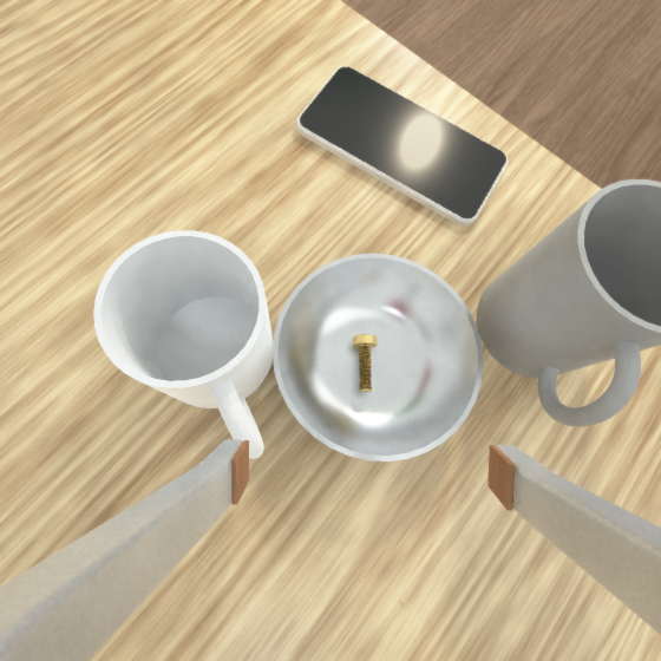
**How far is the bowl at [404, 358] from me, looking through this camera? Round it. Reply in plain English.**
The camera is 27 cm from the bowl at [404, 358].

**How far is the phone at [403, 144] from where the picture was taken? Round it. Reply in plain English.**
I'd say 32 cm.

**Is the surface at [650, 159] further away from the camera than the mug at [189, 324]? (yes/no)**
yes

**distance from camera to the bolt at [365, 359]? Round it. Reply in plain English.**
Maybe 26 cm.

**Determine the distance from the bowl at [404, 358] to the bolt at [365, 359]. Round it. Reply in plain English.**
Close to 3 cm.

